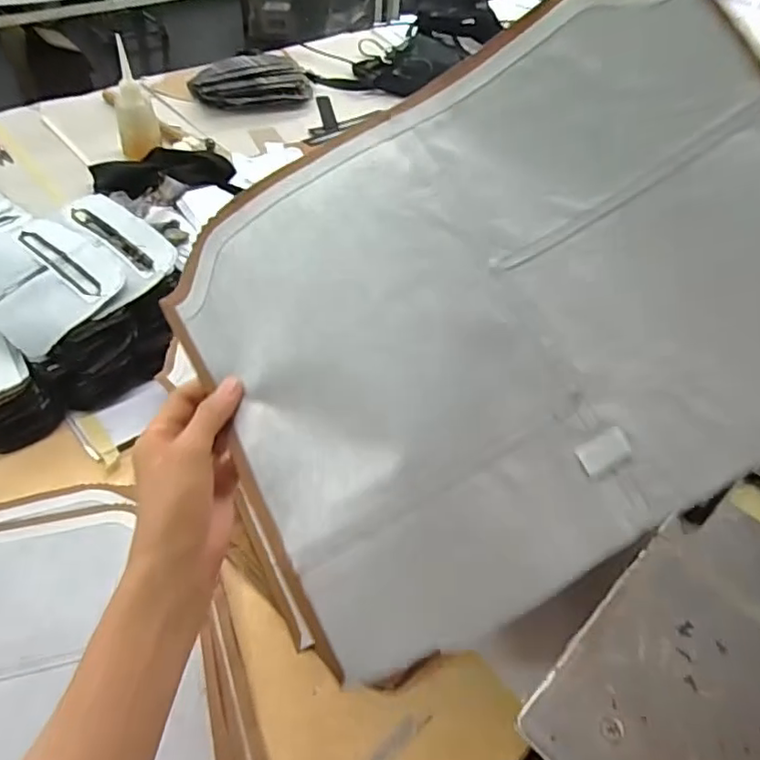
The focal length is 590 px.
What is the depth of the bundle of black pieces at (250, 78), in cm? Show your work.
Endpoints: (187, 87), (309, 79)
Actual size ≈ 24.6 cm
Apparent size = √((309 − 187)² + (87 − 79)²) = 122 px
Depth = focal length × actual size / apparent size = 590 × 24.6 / 122 = 119.0 cm
